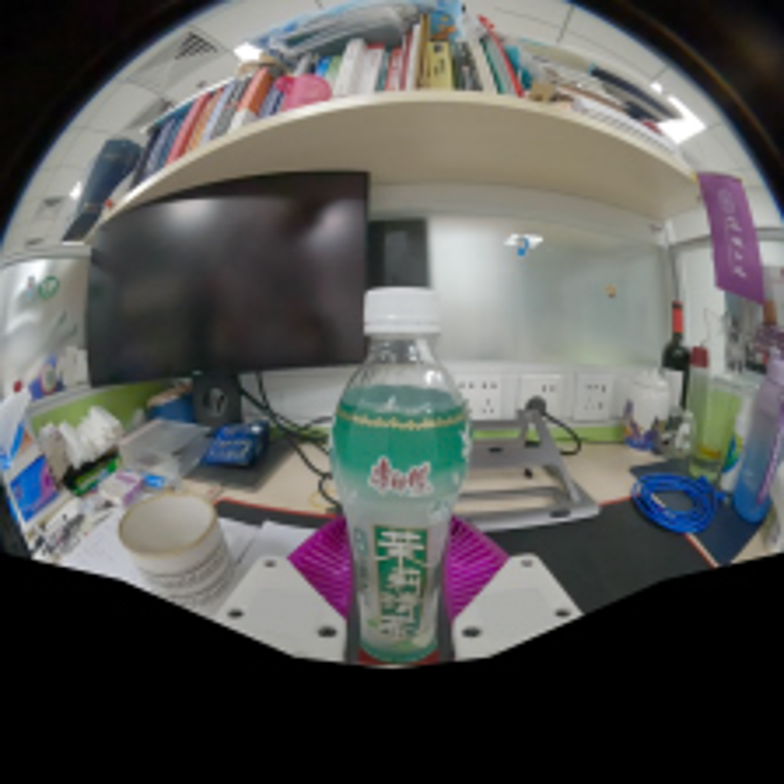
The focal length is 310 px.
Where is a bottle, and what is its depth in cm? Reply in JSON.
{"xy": [400, 435], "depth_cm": 9.5}
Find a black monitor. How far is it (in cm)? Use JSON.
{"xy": [253, 274], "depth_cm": 40.1}
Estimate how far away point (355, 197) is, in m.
0.403
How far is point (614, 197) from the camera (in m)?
0.355
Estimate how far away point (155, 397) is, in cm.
48.3
